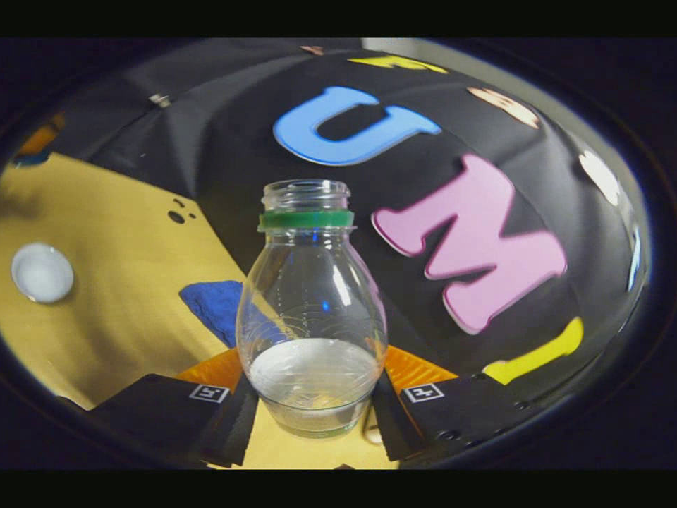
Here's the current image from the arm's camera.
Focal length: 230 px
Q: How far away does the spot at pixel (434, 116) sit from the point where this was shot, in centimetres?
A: 47.8 centimetres.
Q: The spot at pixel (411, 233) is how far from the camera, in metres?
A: 0.489 metres.
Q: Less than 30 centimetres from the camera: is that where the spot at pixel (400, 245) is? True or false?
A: False.
